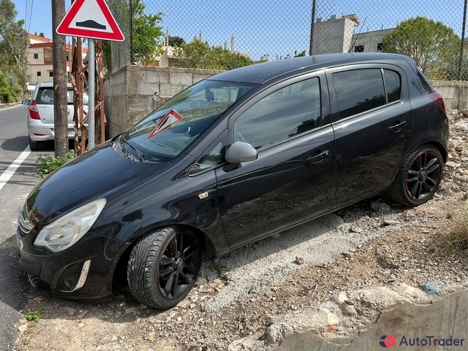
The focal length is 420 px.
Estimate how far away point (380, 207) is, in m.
4.363
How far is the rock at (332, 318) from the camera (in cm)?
277.7
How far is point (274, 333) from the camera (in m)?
2.713
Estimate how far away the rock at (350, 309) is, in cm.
282.6
